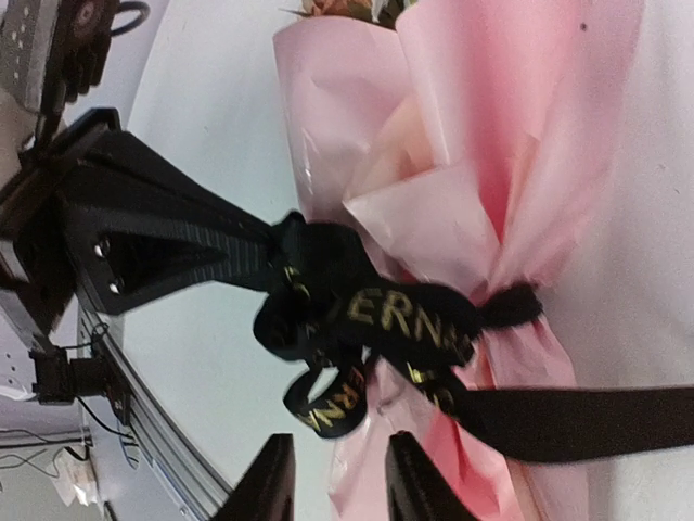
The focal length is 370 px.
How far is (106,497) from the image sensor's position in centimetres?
60.5

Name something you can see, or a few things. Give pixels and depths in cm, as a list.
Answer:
- ribbon [412, 320]: 10.8 cm

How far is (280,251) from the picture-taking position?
134mm

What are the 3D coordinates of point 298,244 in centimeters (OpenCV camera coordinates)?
(-1.4, -0.6, 12.6)

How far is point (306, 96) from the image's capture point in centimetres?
14.7

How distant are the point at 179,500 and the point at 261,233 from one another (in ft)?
1.27

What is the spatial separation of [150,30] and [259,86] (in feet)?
1.57

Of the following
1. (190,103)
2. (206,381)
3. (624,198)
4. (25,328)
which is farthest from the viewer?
(190,103)

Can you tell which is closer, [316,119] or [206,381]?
[316,119]

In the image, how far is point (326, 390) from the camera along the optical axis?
134 millimetres

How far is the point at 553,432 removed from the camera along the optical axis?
0.10 meters

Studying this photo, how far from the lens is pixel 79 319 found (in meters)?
0.62

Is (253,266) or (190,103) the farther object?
(190,103)

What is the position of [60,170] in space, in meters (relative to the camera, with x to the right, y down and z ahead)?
(-0.098, -0.032, 0.104)

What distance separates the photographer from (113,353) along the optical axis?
20.22 inches

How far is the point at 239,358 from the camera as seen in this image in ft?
0.97

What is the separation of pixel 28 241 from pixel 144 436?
434mm

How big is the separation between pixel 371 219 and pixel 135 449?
53.3 cm
